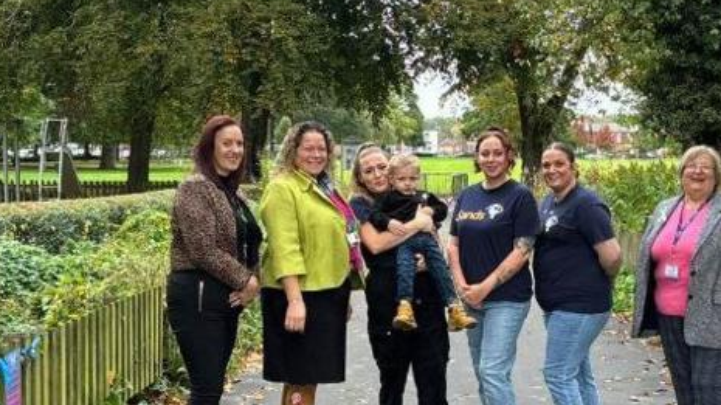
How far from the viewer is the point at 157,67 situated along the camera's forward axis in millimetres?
30603

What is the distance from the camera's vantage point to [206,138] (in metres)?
6.47

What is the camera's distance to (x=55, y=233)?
15.3 meters

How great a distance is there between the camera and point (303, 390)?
22.1ft

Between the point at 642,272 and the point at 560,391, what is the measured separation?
0.79 m

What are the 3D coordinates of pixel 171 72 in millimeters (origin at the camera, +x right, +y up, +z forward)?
(-4133, 2832, 29321)

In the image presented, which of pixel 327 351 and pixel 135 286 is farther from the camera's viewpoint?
pixel 135 286

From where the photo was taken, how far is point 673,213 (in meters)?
6.84

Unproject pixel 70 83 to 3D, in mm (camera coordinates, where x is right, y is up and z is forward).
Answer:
(-7235, 2948, 33582)

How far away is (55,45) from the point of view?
105 ft

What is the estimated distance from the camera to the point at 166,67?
29.5 m

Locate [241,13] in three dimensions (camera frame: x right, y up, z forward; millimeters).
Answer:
(-2603, 4140, 29401)

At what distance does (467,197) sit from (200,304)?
1.68 meters

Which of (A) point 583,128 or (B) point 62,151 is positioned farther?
(A) point 583,128

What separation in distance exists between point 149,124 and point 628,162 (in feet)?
50.3

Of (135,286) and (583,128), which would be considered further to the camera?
(583,128)

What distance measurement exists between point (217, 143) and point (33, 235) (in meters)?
8.72

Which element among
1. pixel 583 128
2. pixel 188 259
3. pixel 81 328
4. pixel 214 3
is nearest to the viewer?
pixel 188 259

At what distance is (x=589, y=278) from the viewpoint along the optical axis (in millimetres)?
6916

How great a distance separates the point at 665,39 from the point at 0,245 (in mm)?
9032

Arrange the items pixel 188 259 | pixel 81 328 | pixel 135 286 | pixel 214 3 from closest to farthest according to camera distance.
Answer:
pixel 188 259, pixel 81 328, pixel 135 286, pixel 214 3

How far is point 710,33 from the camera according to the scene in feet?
53.2

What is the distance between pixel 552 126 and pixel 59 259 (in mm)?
29374
